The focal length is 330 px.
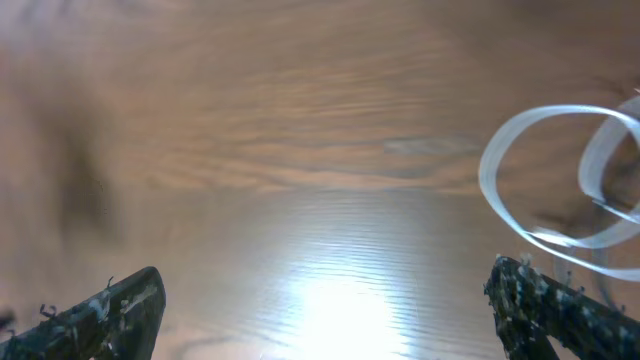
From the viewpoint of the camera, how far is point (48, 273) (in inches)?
19.37

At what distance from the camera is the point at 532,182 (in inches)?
10.90

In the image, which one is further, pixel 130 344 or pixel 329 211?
pixel 329 211

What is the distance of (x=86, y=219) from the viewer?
0.460 meters

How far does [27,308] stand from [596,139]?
0.769m

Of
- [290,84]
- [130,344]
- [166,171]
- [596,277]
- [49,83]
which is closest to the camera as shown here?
[130,344]

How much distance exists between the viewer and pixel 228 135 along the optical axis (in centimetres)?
37.7

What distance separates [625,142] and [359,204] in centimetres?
22.1

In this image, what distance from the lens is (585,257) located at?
0.266 m

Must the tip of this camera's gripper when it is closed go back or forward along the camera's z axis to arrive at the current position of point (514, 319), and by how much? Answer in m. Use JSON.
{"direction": "back", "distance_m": 0.019}

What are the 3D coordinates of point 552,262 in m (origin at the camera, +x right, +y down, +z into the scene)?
(0.201, 0.072, 0.274)

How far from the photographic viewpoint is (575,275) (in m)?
0.269

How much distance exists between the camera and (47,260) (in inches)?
19.36

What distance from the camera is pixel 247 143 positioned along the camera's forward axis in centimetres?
36.8

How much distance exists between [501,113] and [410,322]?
0.212 m

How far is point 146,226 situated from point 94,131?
157mm

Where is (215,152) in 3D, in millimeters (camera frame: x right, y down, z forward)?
(-120, -31, 383)

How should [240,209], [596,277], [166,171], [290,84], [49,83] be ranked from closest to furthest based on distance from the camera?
[596,277] < [290,84] < [240,209] < [166,171] < [49,83]

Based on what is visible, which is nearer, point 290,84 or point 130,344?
point 130,344

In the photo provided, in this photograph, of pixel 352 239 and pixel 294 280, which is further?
pixel 294 280

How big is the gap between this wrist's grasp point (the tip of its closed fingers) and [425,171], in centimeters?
23.8

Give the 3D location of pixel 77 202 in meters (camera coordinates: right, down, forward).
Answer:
(-0.347, 0.035, 0.465)

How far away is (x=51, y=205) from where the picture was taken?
485mm

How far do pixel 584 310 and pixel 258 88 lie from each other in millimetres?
345

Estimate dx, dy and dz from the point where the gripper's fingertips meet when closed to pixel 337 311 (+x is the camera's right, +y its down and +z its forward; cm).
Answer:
(2.2, 10.5, 24.5)

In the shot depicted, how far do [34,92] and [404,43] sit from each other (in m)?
0.543

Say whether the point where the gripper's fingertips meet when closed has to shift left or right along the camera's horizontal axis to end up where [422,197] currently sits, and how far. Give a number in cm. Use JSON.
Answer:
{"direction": "right", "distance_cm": 10.0}
